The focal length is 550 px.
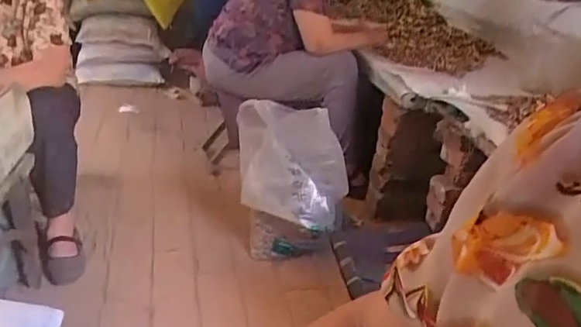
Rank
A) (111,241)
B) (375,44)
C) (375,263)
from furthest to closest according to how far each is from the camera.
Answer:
(375,44) → (111,241) → (375,263)

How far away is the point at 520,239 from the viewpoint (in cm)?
25.3

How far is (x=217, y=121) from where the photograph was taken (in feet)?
7.822

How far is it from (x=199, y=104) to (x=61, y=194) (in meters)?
1.422

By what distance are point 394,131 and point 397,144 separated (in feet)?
0.184

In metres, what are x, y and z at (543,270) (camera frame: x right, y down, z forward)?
(0.107, 0.045, 0.232)

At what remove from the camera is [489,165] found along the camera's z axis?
1.040 ft

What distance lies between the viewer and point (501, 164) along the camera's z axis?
31.3cm

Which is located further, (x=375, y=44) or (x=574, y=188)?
(x=375, y=44)

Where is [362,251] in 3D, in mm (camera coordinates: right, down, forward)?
(156, 189, 1185)

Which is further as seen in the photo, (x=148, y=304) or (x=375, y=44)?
(x=375, y=44)

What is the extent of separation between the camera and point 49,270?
4.580 feet

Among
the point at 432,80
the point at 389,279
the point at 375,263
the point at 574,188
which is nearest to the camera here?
the point at 574,188

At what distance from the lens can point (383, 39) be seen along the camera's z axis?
7.248 ft

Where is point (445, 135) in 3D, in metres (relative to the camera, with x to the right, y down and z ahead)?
(0.449, -0.079, 1.590)

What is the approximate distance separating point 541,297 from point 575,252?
0.90 inches

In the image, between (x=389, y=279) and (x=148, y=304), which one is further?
(x=148, y=304)

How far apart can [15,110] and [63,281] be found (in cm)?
50.5

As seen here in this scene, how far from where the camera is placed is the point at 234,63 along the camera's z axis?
1.869m

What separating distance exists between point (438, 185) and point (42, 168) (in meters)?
1.075

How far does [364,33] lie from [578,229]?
1947mm

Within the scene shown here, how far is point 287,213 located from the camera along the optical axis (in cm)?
151.4

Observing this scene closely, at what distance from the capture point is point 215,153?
7.053 feet
